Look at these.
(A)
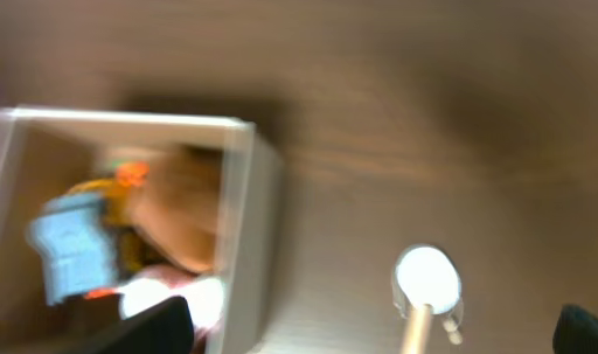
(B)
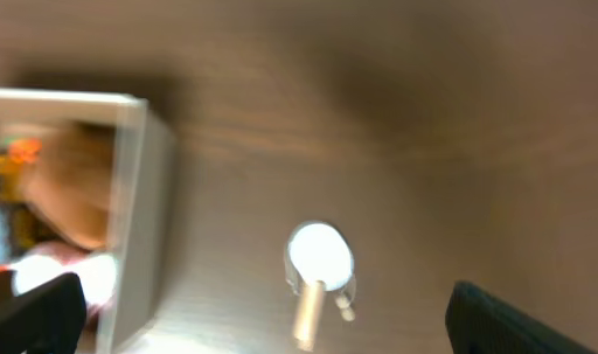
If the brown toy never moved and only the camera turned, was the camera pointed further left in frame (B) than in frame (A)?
no
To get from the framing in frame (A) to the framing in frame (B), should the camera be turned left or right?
right
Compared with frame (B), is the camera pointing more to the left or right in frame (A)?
left
